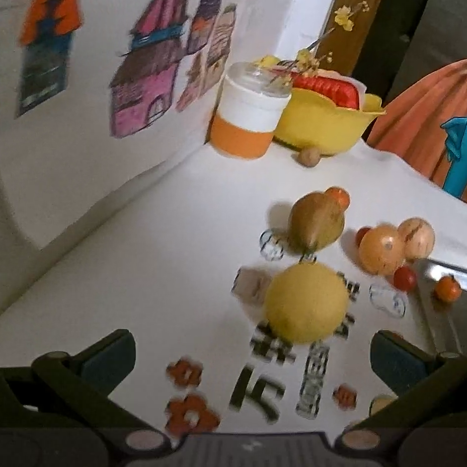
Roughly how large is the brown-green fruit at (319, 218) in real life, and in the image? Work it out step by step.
Real size: about 5.6 cm
Endpoints: (289, 239), (339, 205)
Size in the image = sqrt((339 - 289)^2 + (239 - 205)^2) = 60 px
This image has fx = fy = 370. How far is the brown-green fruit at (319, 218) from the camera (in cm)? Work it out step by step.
Depth = focal length * real size / size in the image = 370 * 5.6 / 60 = 34.5 cm
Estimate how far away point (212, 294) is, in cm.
26.9
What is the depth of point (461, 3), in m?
0.616
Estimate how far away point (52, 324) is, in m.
0.203
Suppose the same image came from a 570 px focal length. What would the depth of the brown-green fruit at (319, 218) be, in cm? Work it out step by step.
Depth = focal length * real size / size in the image = 570 * 5.6 / 60 = 53.2 cm
